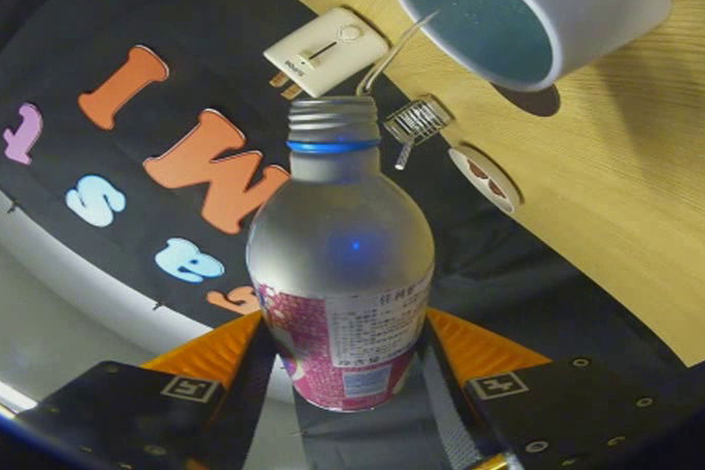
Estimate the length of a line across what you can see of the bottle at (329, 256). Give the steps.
Actual size ≈ 6.0 cm
Opposite edges: (254, 281), (426, 224)
Size in the image = √((426 - 254)² + (281 - 224)²) = 181 px
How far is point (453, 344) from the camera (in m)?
0.107
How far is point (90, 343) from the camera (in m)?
1.289
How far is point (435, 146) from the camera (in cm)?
97.3
